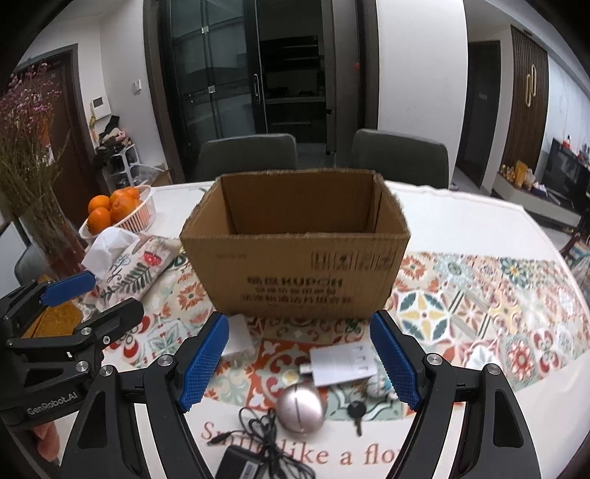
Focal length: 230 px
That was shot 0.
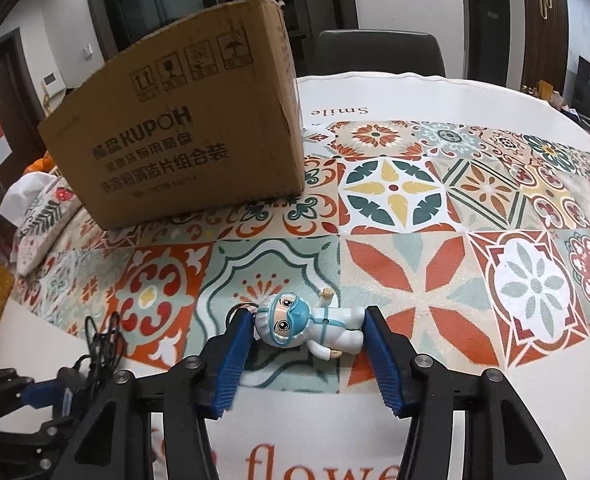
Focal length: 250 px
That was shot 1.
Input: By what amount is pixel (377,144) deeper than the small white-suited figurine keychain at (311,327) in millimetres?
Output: 131
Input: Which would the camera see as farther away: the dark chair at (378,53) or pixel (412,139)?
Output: dark chair at (378,53)
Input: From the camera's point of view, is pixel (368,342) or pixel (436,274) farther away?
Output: pixel (436,274)
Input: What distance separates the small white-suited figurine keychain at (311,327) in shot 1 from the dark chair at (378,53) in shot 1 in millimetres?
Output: 747
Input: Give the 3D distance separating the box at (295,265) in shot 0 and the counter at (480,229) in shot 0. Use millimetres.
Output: 504
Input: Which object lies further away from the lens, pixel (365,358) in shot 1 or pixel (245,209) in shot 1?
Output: pixel (245,209) in shot 1
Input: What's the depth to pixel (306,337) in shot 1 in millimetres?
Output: 108
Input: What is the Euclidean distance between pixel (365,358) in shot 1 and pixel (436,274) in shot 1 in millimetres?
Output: 67
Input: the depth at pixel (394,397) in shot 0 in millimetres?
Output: 203
